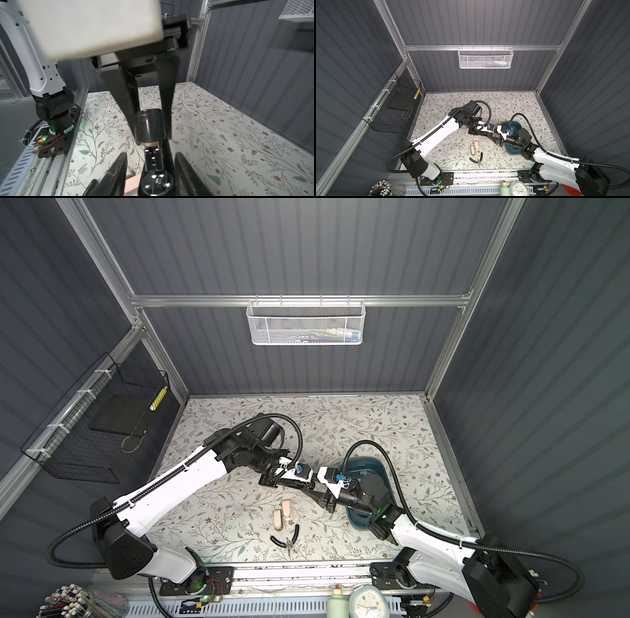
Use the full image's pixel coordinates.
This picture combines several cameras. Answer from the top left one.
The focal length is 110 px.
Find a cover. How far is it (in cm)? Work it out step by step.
Position in the image: (149, 125)
Endpoints: (134, 127), (164, 124)
Apparent size = sqrt((164 - 134)**2 + (127 - 124)**2) = 30 px
Physical size ~ 2.6 cm
Depth = focal length * physical size / apparent size = 110 * 2.6 / 30 = 9.5 cm
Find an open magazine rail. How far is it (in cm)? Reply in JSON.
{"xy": [153, 159], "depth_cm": 8.2}
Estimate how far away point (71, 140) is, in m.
0.357
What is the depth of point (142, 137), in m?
0.091
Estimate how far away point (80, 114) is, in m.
0.464
